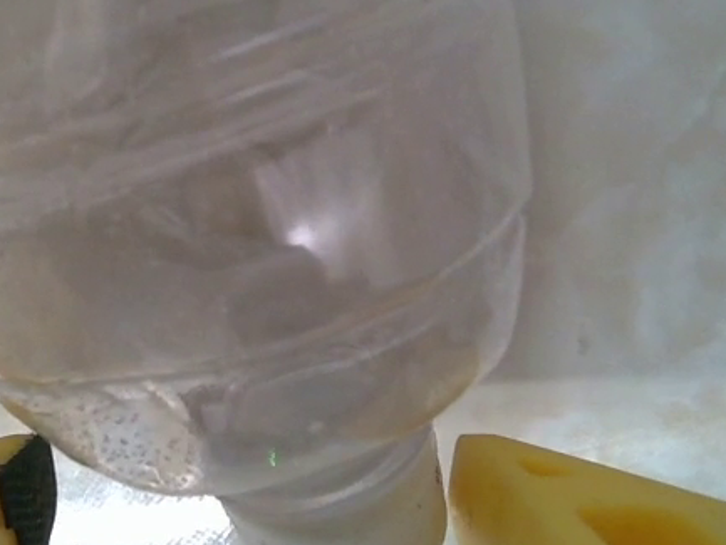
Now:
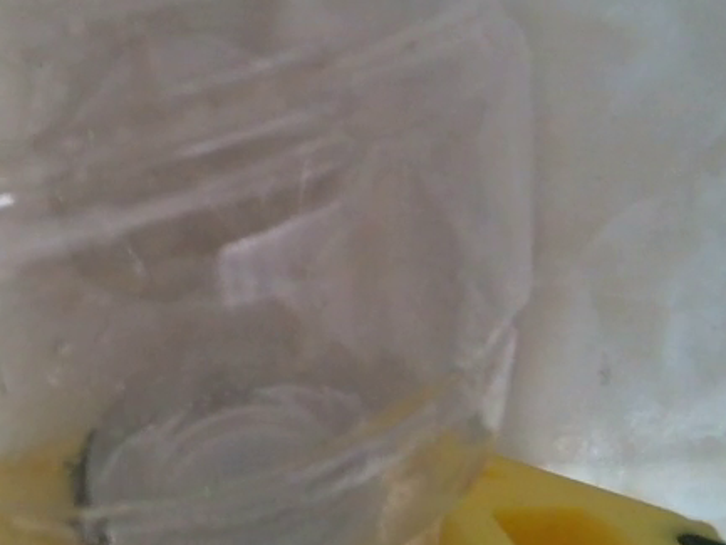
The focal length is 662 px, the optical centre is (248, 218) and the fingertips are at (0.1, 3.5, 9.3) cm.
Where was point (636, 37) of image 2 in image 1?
[609, 43]
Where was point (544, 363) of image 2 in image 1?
[529, 333]
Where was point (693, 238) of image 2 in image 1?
[661, 222]
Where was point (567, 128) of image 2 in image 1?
[548, 122]
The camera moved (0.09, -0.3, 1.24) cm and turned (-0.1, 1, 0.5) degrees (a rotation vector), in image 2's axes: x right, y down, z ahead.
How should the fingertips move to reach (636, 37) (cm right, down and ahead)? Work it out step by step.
In image 1: (609, 43)
Lens distortion: small
Corrected for the turn = (609, 43) rotated by (0.1, -1, -0.5) degrees = (593, 40)
Parallax in x = 593 - 636 = -43 px
Pixels from centre = 593 - 248 = 345 px
Depth = (focal length × move right - pixels from centre × move ahead) / parallax = (662 × 0.09 - 345 × 1.24) / (-43) = (59.58 - 427.8) / (-43) = -368.22 / (-43) = 8.6 cm
Right of the camera = (x - centre x) × depth / focal length = (636 - 248) × 8.6 / 662 = 5.0 cm
Down from the camera = (y - centre y) × depth / focal length = (37 - 218) × 8.6 / 662 = -2.4 cm
From the fingertips = (right, down, depth) - fingertips = (5.0, -2.4, 8.6) - (0.1, 3.5, 9.3) = (4.9, -5.9, -0.7) cm
Would closing now pinch that exact spot? no
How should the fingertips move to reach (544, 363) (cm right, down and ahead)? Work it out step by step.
In image 1: (529, 333)
Lens distortion: small
Corrected for the turn = (529, 333) rotated by (0.1, -1, -0.5) degrees = (516, 329)
Parallax in y = 329 - 363 = -34 px
Pixels from centre = 329 - 218 = 111 px
Depth = (focal length × move down - pixels from centre × move ahead) / parallax = (662 × (-0.3) - 111 × 1.24) / (-34) = (-198.6 - 137.64) / (-34) = -336.24 / (-34) = 9.9 cm
Right of the camera = (x - centre x) × depth / focal length = (544 - 248) × 9.9 / 662 = 4.4 cm
Down from the camera = (y - centre y) × depth / focal length = (363 - 218) × 9.9 / 662 = 2.2 cm
From the fingertips = (right, down, depth) - fingertips = (4.4, 2.2, 9.9) - (0.1, 3.5, 9.3) = (4.3, -1.3, 0.6) cm
Would closing now pinch that exact spot? maybe
